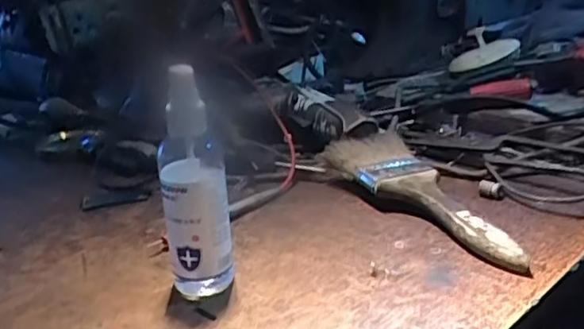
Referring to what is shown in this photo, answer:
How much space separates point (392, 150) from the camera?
528 mm

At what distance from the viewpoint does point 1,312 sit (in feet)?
1.250

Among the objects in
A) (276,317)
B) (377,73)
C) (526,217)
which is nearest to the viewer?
(276,317)

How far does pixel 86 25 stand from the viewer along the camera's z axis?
2.328ft

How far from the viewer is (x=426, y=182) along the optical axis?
0.482 meters

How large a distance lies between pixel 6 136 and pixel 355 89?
41.2 centimetres

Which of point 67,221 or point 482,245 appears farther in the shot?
point 67,221

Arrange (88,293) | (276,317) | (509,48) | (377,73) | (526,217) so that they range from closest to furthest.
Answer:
(276,317) < (88,293) < (526,217) < (509,48) < (377,73)

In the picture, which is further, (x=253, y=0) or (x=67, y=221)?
(x=253, y=0)

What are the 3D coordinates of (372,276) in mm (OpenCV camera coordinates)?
(52, 72, 393)

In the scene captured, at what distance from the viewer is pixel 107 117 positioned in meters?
0.694

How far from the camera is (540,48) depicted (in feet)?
2.282

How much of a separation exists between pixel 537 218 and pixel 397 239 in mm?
109

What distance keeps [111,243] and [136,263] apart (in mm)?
37

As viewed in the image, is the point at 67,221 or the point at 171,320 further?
the point at 67,221

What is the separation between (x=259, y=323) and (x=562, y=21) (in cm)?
57.8

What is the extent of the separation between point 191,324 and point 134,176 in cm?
22.4

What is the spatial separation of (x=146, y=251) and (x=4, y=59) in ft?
2.890

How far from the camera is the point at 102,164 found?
58.7 centimetres

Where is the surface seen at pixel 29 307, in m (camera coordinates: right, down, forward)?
(-0.165, 0.090, 0.386)

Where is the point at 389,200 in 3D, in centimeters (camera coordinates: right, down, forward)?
(7.6, 2.8, 47.3)

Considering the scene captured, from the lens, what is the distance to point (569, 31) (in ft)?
2.419

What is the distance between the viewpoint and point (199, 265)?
0.376 meters
